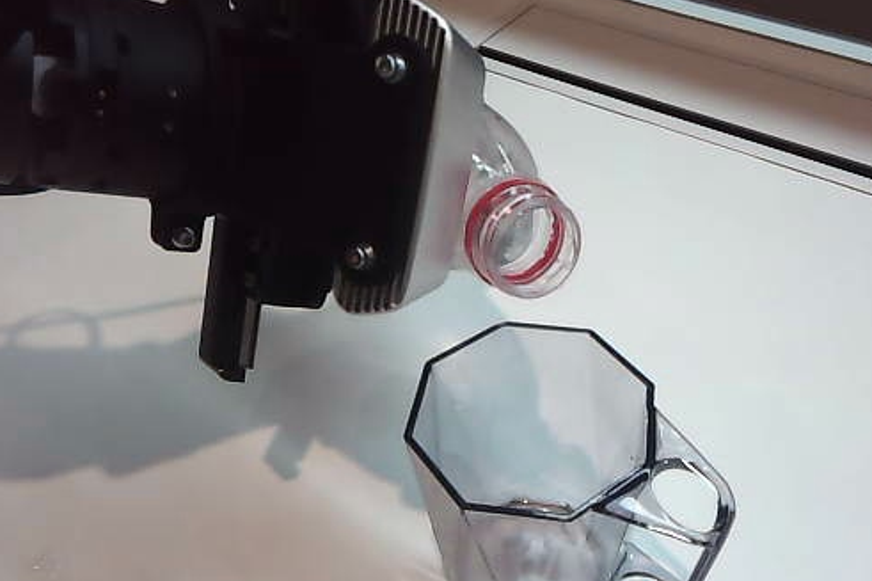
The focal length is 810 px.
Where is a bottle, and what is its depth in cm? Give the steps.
Position in the image: (523, 233)
Edges: (464, 235), (542, 182)
Size in pixels = √((542 - 464)² + (235 - 182)²) = 94 px
Actual size ≈ 2.6 cm
Distance = focal length · actual size / size in pixels = 810 · 2.6 / 94 = 22.4 cm
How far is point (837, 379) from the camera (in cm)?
39.5
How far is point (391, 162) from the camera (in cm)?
19.2
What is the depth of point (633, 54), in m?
0.62
